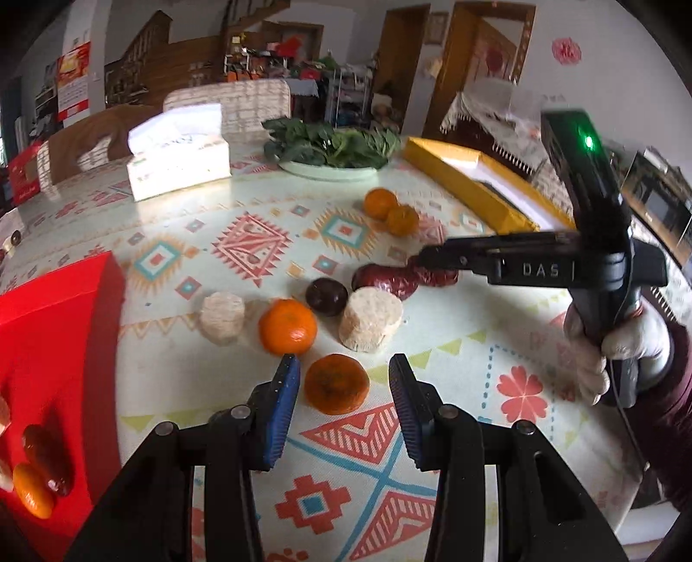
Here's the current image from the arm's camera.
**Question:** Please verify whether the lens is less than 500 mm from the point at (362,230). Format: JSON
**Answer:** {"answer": true}

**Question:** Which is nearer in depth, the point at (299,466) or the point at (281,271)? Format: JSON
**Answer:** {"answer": "point at (299,466)"}

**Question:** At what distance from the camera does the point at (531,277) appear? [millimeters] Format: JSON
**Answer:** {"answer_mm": 111}

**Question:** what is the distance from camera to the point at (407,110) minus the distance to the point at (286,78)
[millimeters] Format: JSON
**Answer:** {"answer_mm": 572}

